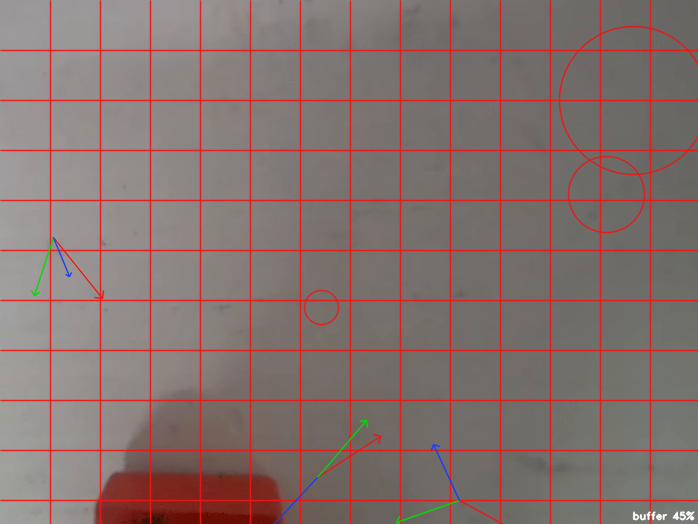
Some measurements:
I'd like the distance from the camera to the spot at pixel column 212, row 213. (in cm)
9.0
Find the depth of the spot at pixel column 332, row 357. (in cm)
9.5
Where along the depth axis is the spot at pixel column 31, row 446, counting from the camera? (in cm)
8.4
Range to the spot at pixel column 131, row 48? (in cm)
8.8
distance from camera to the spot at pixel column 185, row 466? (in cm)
9.0
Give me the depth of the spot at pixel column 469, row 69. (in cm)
9.7
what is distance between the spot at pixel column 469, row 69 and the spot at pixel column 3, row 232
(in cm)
8.3
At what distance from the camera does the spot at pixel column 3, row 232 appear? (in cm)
8.3
